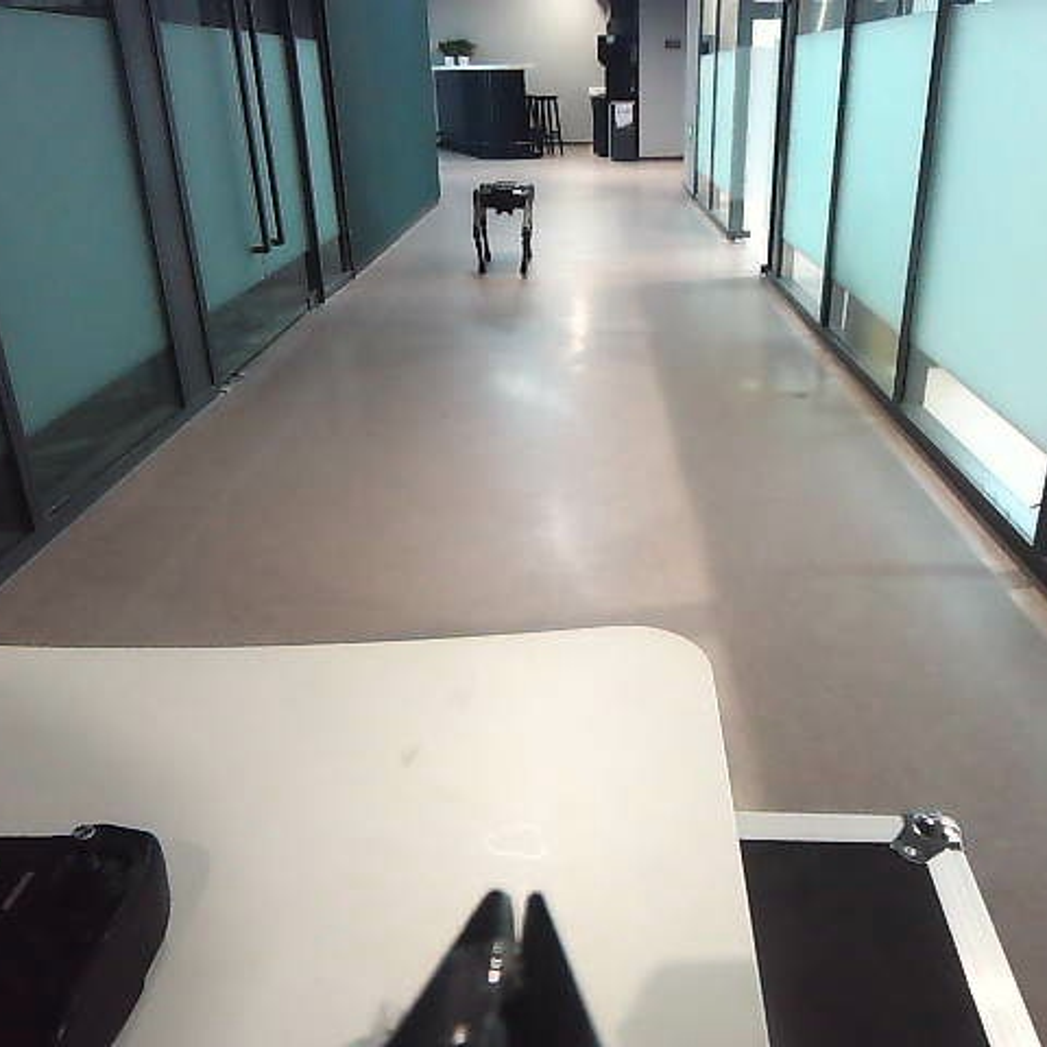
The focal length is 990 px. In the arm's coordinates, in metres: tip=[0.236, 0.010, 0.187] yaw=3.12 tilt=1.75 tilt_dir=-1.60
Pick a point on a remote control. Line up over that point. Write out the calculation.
Remote control: at (16, 939)
Going straight down, the gripper lands: below the picture
Gap right in the picture: about -0.209 m
Gap up in the picture: about 0.201 m
Picture right, in the arm's axes = (cos(yaw), sin(yaw)) = (cos(3.12), sin(3.12)) = (-1.000, 0.022)
Picture up, in the arm's axes = (-sin(yaw), cos(yaw)) = (-0.022, -1.000)
Move = gap right * picture right + gap up * picture up = -0.209 * (-1.000, 0.022) + 0.201 * (-0.022, -1.000) = (0.205, -0.206) m
New position = tip + move = (0.236, 0.010) + (0.205, -0.206) = (0.441, -0.196) m
Distance to move = sqrt(0.205^2 + (-0.206)^2) = 0.291 m
Lined up before moving (within 0.02 m)? 0.291 >= 0.02, so no
